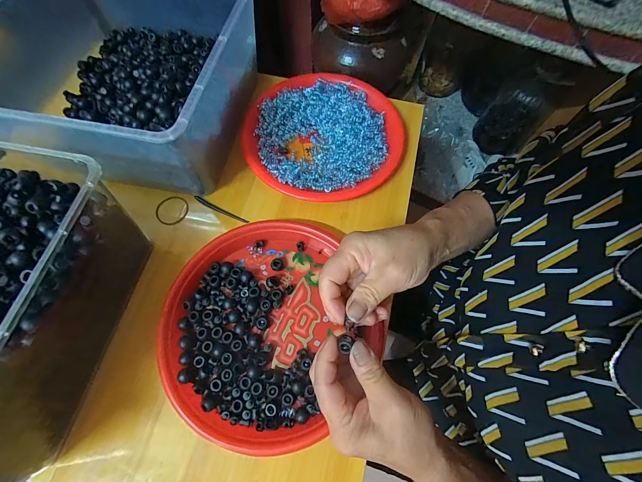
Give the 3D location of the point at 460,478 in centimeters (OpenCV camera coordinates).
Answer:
(10.6, 18.0, 22.3)

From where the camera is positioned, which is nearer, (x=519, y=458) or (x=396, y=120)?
(x=519, y=458)

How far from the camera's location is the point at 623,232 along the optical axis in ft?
0.58

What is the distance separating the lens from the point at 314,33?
0.89 meters

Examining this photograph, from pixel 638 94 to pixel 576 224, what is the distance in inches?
3.83

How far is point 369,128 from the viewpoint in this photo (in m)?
0.42

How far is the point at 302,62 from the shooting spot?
110.0cm

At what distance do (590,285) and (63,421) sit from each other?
46.4 cm

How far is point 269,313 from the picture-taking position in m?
0.34

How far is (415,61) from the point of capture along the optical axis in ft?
3.61

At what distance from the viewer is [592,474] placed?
16.6 centimetres

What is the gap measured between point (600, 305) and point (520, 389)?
7.8 centimetres

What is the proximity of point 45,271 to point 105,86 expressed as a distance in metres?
0.32

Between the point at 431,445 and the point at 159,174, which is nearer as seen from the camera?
the point at 431,445

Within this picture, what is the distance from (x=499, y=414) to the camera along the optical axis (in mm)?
214

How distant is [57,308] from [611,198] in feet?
1.40

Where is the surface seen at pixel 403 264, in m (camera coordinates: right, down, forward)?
(0.065, 0.019, 0.231)

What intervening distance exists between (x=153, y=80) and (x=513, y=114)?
97.5 centimetres

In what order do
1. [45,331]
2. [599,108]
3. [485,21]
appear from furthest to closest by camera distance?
[485,21], [45,331], [599,108]

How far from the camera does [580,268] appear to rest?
194 millimetres

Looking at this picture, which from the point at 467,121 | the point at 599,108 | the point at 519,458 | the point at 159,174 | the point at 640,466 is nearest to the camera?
the point at 640,466

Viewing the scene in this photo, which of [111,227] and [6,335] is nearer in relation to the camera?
[6,335]

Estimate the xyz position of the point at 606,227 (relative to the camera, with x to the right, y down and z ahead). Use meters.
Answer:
(0.182, -0.009, 0.188)
